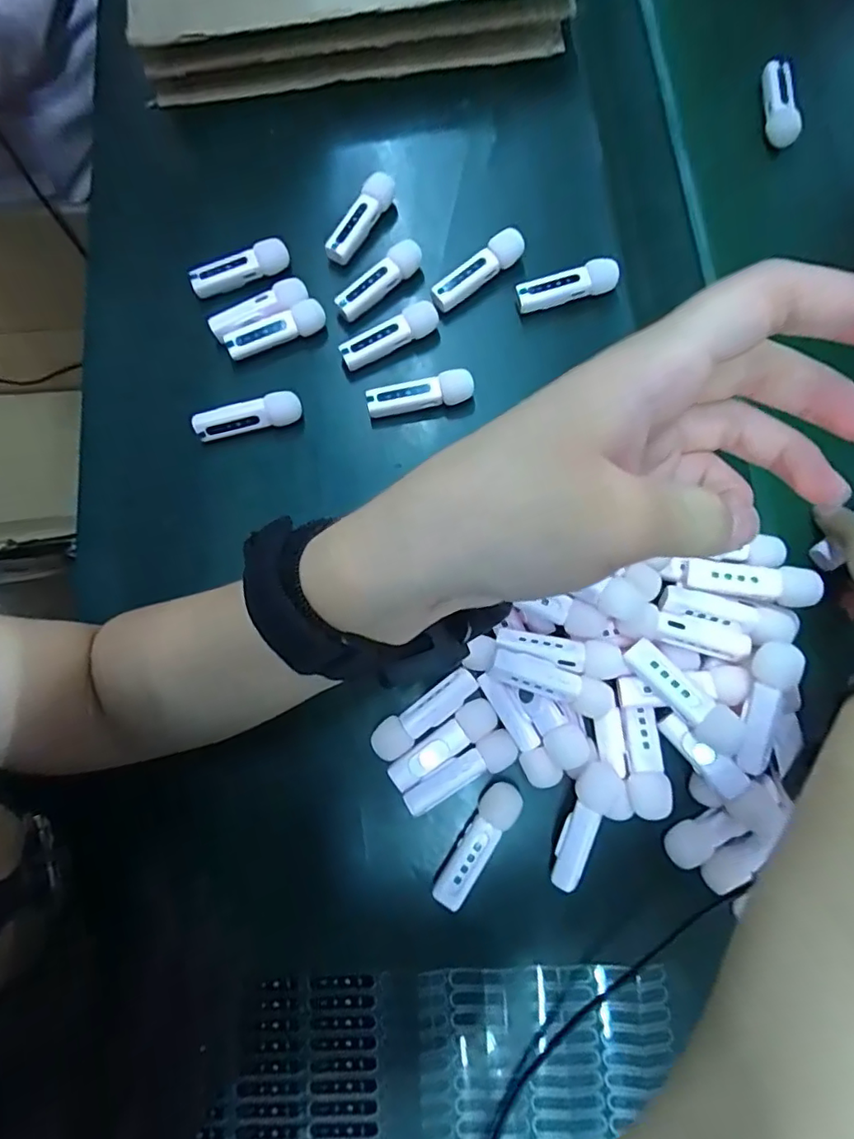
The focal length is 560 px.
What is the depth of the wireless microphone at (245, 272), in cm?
35.8
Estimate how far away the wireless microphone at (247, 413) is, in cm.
34.2
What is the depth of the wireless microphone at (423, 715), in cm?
30.1
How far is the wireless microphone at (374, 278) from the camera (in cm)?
35.5
